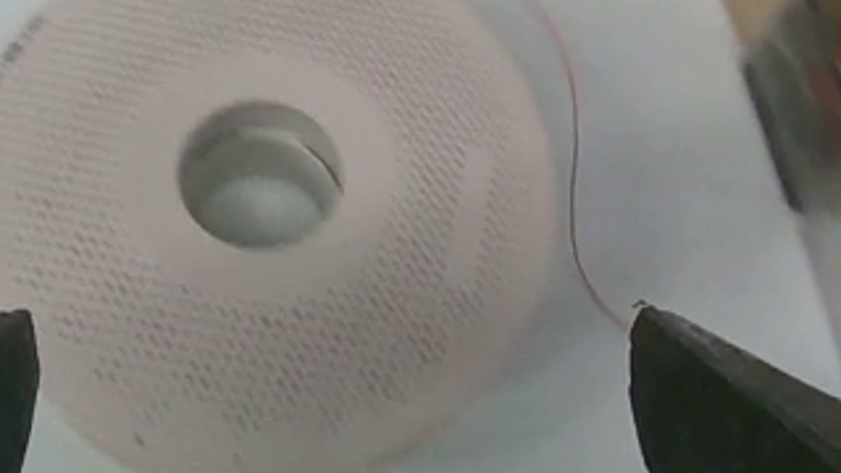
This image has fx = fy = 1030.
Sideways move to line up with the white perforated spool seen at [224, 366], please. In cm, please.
3.4 cm to the left
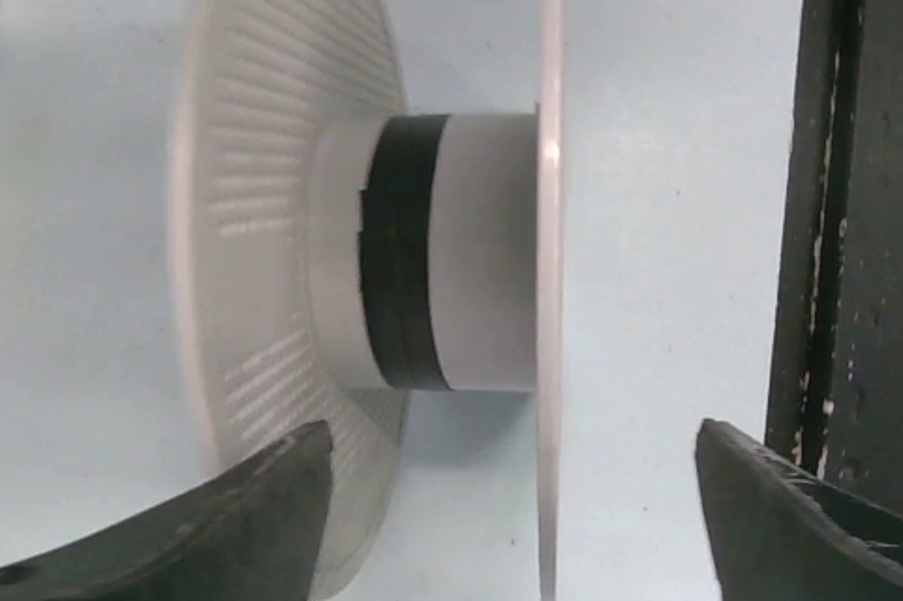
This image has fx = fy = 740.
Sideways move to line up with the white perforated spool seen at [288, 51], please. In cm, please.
5.2 cm to the left
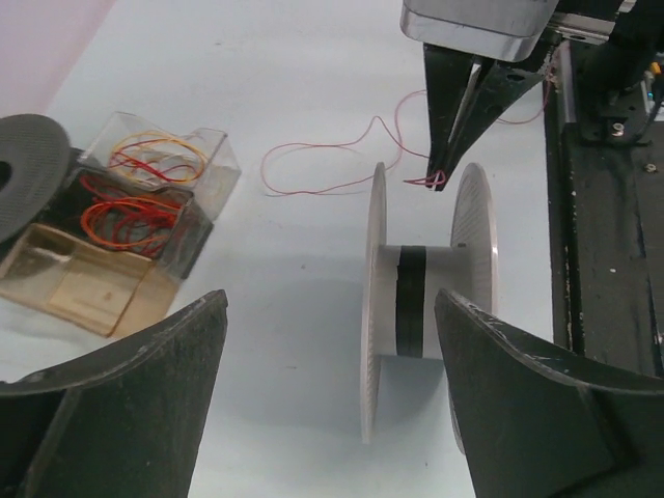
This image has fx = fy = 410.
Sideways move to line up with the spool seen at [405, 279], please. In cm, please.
4.8 cm to the right
